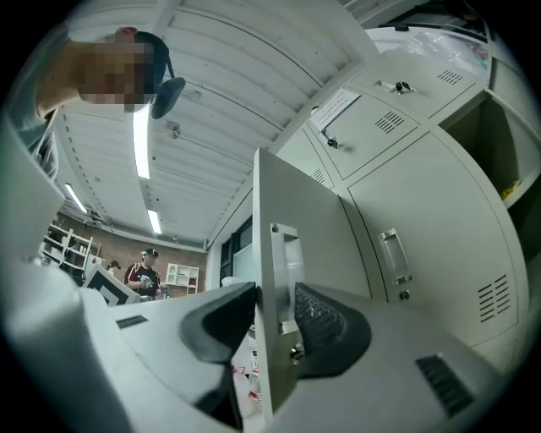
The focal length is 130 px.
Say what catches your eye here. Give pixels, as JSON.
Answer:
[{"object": "locker door", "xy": [308, 199]}, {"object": "recessed handle", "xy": [286, 253]}]

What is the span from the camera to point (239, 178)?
2196 millimetres

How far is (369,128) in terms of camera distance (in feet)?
0.89

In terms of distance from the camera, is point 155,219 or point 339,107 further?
point 155,219

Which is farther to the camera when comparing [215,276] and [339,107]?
[215,276]

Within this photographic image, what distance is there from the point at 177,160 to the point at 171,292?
3.90 metres

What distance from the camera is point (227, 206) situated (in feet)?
9.31

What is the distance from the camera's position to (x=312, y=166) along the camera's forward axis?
44.4cm

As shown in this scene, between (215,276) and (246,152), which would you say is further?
(215,276)

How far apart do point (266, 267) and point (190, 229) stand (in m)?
4.28

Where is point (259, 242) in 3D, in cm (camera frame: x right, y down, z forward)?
(-1.1, 2.5, 11.7)

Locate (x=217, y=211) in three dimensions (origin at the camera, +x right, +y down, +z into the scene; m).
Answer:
(-1.305, -0.117, 2.933)

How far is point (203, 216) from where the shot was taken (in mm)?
3076

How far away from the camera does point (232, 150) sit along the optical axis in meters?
1.74

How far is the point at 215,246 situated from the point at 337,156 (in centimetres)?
411.0

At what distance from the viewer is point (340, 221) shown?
0.23m

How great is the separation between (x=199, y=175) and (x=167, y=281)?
3.58m

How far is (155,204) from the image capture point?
239.8 centimetres
